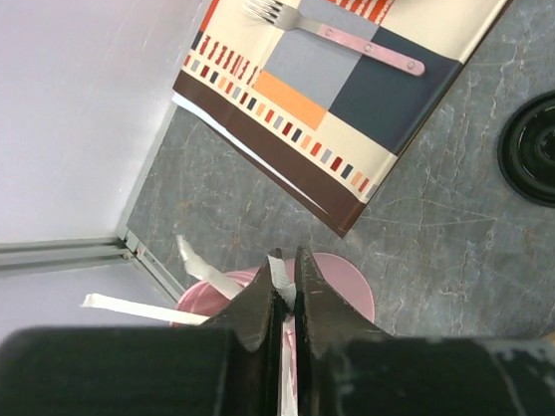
> Is point (x=172, y=314) further away from the camera than point (x=369, y=18)?
Options: No | Yes
No
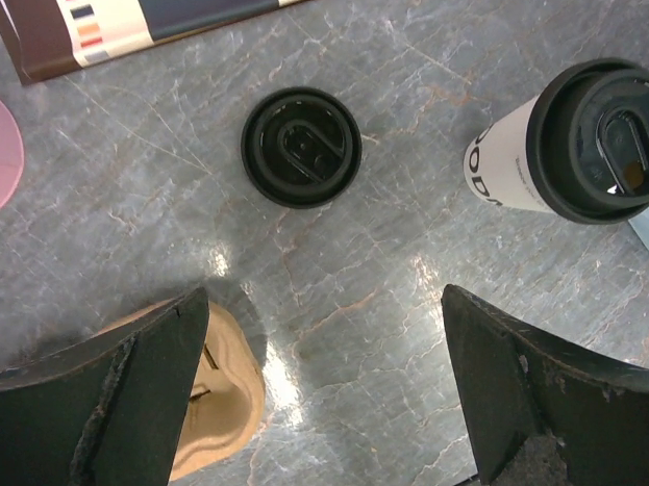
> Is point (x=138, y=453) further away from the camera than point (x=337, y=159)?
Options: No | Yes
No
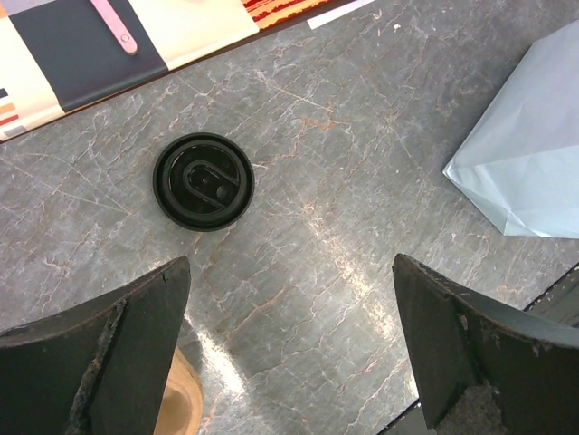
> Is point (x=13, y=334) further away from the camera than point (x=84, y=85)?
Options: No | Yes
No
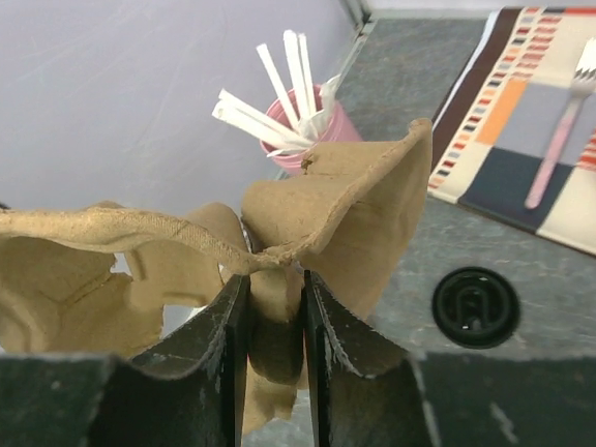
> Is point (x=211, y=363) further away from the camera than point (x=552, y=83)?
Options: No | Yes
No
